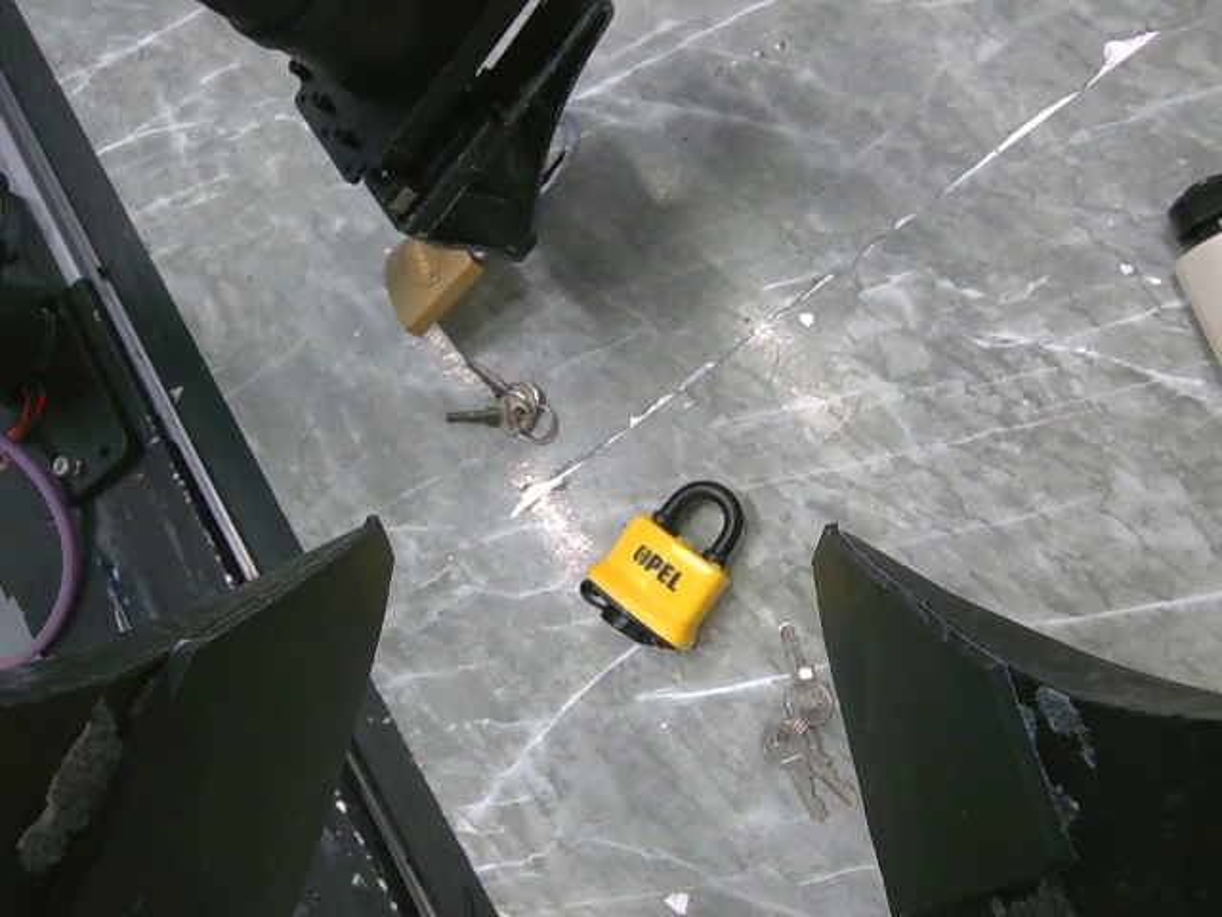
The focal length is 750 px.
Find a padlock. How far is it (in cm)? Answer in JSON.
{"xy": [655, 587], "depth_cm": 29.0}
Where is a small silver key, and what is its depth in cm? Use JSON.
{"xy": [783, 746], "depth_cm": 29.7}
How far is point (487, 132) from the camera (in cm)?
24.4
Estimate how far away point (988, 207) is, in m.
0.30
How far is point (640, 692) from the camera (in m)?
0.31
